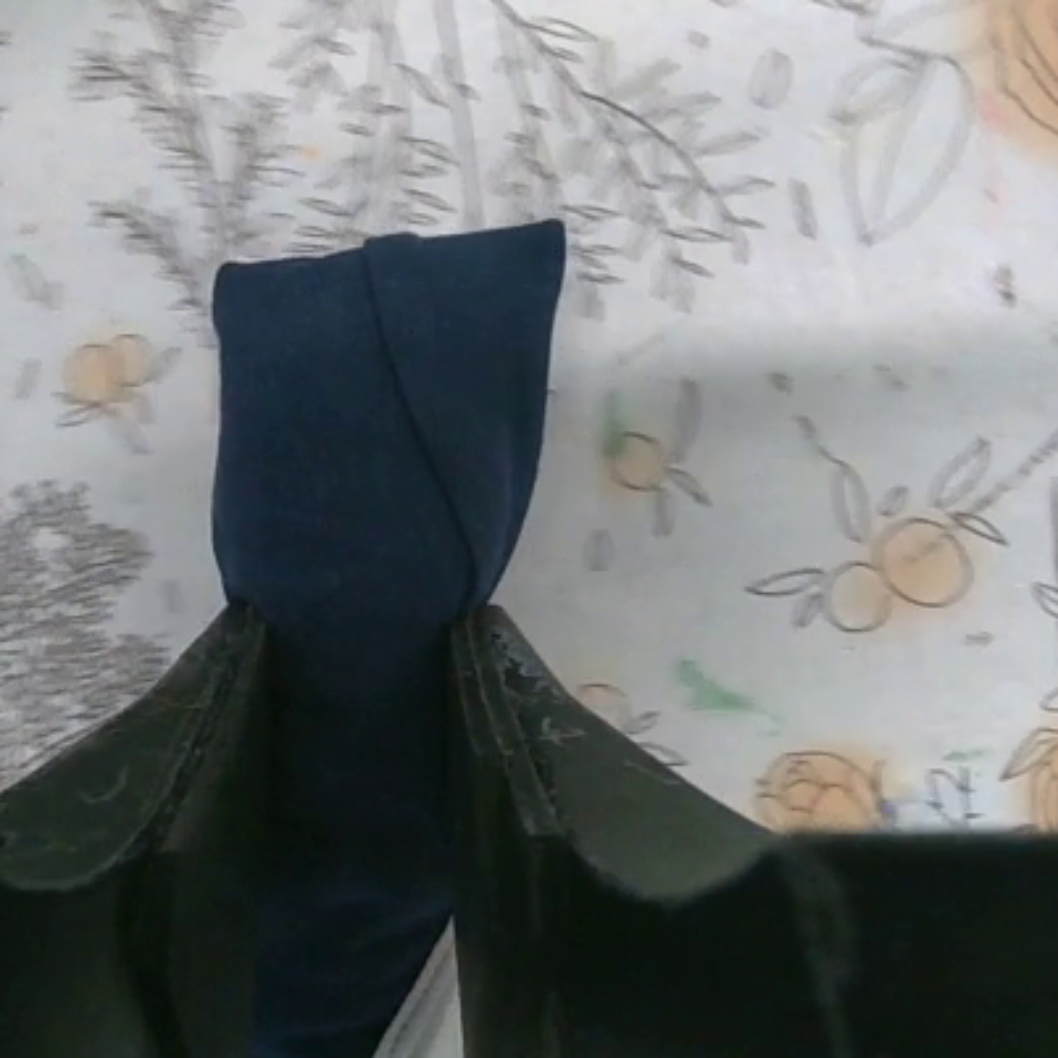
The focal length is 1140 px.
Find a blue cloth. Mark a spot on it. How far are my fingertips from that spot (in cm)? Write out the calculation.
Where the fingertips would meet: pixel (375, 631), depth: about 14.9 cm
Blue cloth: pixel (390, 332), depth: about 13.0 cm
Forward = object depth - fingertip depth = 13.0 - 14.9 = -1.9 cm
Right of the fingertips: about 0.2 cm
Down from the fingertips: about -3.7 cm
Straight-line distance = sqrt(forward^2 + right^2 + down^2) = sqrt((-1.9)^2 + 0.2^2 + (-3.7)^2) = 4.2 cm
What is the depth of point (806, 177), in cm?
15.9
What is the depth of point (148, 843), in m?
0.072
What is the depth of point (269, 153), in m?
0.184
